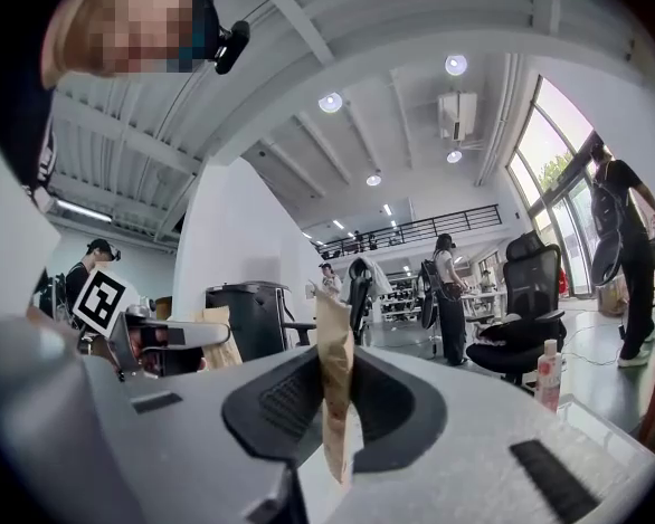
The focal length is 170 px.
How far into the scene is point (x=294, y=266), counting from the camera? Approximately 2370 mm.
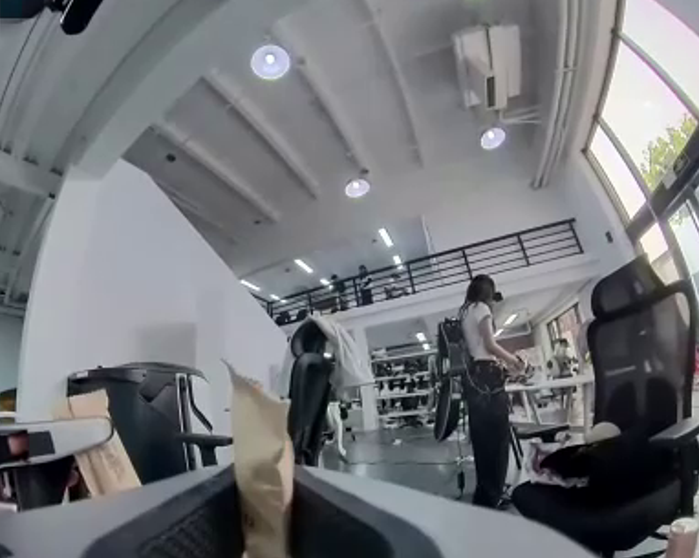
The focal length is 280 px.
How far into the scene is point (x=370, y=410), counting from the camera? Approximately 5231 mm.
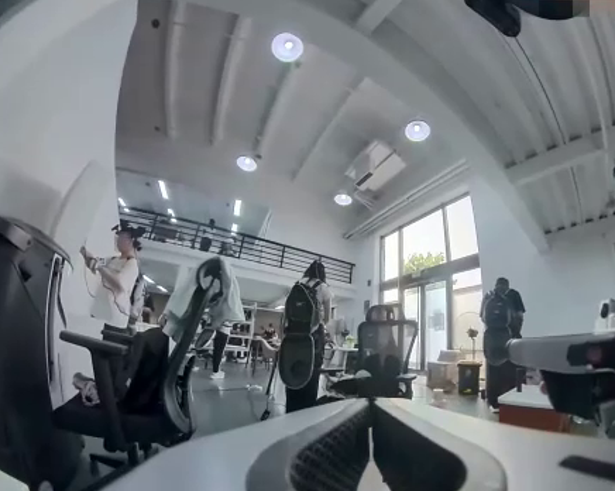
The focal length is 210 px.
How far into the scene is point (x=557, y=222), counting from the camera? Approximately 1836 mm.
